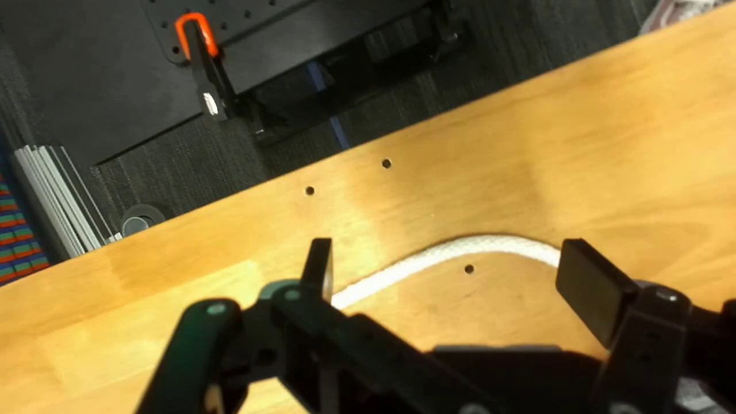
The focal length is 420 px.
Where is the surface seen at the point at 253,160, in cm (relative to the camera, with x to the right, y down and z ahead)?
(-32.6, -13.9, 118.4)

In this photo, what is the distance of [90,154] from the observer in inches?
17.07

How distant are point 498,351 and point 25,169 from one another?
1.460m

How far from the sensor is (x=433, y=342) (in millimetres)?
427

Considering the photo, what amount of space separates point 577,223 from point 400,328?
0.652 feet

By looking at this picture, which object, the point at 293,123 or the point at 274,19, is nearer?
the point at 274,19

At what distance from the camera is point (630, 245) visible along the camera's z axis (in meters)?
0.397

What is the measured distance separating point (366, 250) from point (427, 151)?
11.4 cm

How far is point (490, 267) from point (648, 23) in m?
0.907

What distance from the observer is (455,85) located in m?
1.123

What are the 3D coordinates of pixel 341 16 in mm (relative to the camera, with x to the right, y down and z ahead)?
(-26, -179, 391)

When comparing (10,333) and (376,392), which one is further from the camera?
(10,333)

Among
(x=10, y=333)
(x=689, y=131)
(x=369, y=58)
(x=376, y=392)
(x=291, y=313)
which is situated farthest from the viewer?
(x=369, y=58)

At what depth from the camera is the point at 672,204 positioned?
0.389m

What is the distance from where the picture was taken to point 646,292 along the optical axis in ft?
0.391

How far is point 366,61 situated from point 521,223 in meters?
0.836

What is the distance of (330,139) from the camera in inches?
45.72

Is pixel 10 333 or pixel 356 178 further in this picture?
pixel 10 333

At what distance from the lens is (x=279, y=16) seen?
0.393 meters

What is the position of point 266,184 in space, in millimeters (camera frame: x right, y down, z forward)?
(-103, -25, 419)

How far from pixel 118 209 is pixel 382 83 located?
842mm

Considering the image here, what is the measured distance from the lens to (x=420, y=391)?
0.073 metres

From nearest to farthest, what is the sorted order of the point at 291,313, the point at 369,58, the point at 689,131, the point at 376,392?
the point at 376,392 → the point at 291,313 → the point at 689,131 → the point at 369,58
